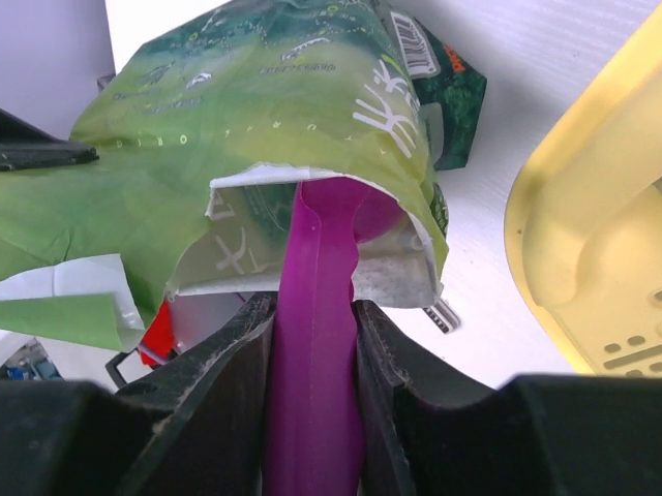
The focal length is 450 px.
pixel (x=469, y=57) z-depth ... 26.6 centimetres.
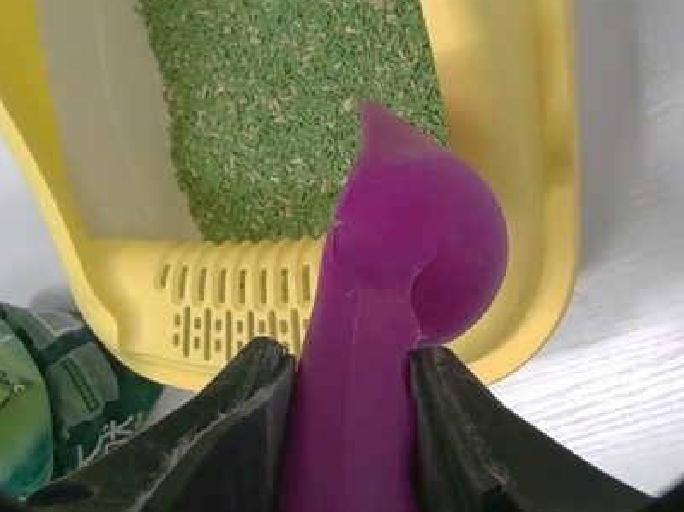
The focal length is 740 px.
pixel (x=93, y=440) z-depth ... 45.5 centimetres.
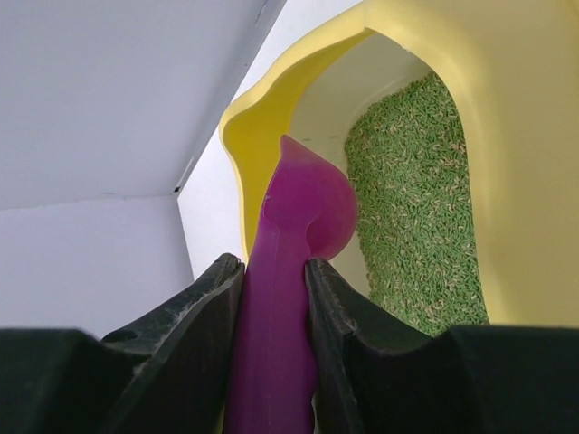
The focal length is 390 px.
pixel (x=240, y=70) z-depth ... 65.1 centimetres.
